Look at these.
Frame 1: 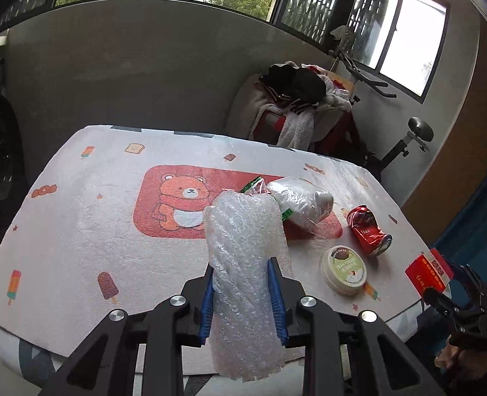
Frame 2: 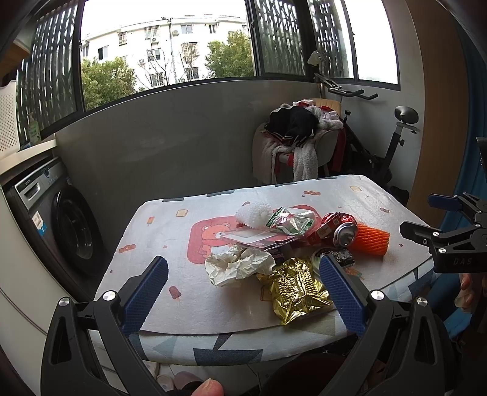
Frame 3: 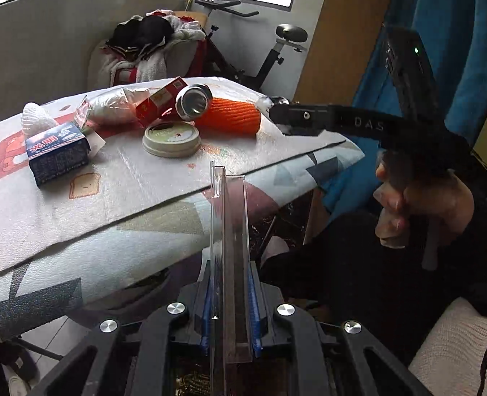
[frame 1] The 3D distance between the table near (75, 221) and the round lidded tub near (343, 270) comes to 41.3 centimeters.
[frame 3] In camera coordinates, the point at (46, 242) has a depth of 14.5 centimeters.
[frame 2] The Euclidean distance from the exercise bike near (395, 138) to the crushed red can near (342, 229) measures 119.4 centimeters.
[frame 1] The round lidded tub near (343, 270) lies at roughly 27.3 centimeters from the camera.
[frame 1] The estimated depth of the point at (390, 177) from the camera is 131.3 centimeters.
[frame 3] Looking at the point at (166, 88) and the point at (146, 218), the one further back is the point at (166, 88).
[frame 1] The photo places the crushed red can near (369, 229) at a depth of 34.1 centimeters.
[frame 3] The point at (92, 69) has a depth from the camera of 89.7 centimeters.
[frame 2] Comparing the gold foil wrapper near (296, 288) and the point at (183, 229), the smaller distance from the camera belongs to the gold foil wrapper near (296, 288).
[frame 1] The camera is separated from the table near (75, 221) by 23.1 centimeters.
